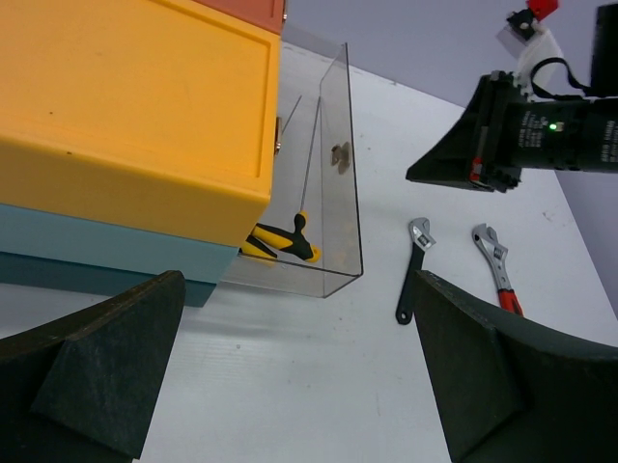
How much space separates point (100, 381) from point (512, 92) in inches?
13.56

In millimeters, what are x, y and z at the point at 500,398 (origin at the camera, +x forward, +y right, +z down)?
(81, 41, 35)

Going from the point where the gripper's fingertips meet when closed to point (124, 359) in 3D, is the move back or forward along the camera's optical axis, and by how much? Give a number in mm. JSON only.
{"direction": "back", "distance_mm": 47}

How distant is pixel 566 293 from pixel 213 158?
722 mm

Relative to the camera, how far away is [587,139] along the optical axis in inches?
10.69

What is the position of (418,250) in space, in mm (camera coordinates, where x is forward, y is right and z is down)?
(571, 162, 21)

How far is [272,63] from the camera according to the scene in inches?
10.79

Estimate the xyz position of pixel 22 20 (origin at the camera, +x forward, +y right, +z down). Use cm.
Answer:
(20.7, -16.0, -12.0)

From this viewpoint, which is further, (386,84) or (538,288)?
(386,84)

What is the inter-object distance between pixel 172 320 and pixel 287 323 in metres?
0.311

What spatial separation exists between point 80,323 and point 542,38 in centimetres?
37.4

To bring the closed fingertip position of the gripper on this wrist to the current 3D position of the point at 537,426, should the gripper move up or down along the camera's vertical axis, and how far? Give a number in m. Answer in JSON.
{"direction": "down", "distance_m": 0.019}

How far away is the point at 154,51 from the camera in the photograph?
237mm

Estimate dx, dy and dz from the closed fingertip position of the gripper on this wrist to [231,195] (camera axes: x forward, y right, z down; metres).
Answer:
(0.067, -0.040, -0.040)

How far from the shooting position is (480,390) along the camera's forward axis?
0.297 feet

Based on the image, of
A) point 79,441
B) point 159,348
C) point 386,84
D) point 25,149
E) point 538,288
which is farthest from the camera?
point 386,84

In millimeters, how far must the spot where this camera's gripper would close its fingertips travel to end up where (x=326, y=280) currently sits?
199

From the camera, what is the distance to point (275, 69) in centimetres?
27.2

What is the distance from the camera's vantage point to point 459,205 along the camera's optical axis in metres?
0.672

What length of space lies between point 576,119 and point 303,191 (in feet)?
1.096

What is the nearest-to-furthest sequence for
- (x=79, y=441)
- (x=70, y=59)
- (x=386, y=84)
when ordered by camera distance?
(x=79, y=441) < (x=70, y=59) < (x=386, y=84)

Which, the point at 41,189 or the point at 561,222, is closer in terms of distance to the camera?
the point at 41,189

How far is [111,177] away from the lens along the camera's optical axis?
0.206 m

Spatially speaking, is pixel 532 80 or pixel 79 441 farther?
pixel 532 80

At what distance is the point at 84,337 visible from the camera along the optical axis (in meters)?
0.084

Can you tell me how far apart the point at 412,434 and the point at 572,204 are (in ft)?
2.411

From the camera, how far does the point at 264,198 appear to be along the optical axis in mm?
218
